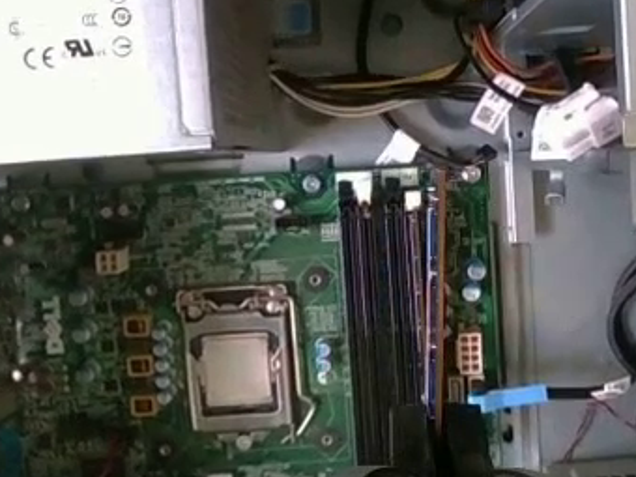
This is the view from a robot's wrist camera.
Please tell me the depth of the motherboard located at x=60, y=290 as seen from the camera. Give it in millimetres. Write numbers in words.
Three hundred forty-nine millimetres
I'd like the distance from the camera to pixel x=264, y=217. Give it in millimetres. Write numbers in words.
Three hundred thirty-nine millimetres
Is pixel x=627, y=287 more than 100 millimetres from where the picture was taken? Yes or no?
Yes
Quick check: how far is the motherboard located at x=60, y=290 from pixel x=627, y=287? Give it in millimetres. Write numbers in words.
Two hundred sixty-two millimetres
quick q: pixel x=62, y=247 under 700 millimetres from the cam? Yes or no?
Yes
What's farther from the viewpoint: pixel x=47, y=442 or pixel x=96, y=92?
Pixel x=47, y=442
